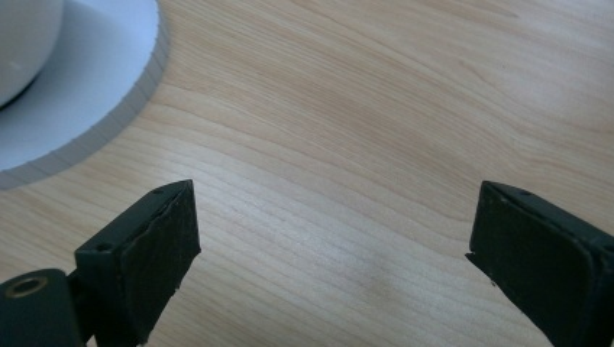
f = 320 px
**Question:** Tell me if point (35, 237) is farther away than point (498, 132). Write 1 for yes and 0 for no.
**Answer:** 0

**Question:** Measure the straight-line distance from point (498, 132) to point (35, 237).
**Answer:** 0.237 m

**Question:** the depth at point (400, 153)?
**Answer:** 0.166 m

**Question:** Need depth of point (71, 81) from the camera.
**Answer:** 0.159 m

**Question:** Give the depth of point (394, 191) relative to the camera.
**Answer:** 0.158 m

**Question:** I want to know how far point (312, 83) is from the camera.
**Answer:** 0.181 m

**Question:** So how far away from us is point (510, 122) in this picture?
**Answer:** 0.177 m

